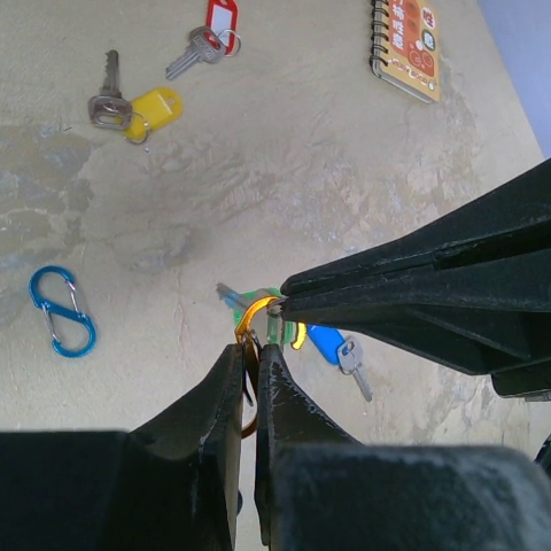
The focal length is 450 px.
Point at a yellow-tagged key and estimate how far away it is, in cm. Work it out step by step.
Position in the image: (156, 108)
Edge pixels: (139, 97), (160, 127)
Span in the image = √((160 − 139)² + (127 − 97)²) = 37 px
Physical span ≈ 2.2 cm
Depth = focal length × physical span / span in the image = 450 × 2.2 / 37 = 26.8 cm
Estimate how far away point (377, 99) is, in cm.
39.8
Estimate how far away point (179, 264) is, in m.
0.28
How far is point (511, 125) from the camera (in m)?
0.51
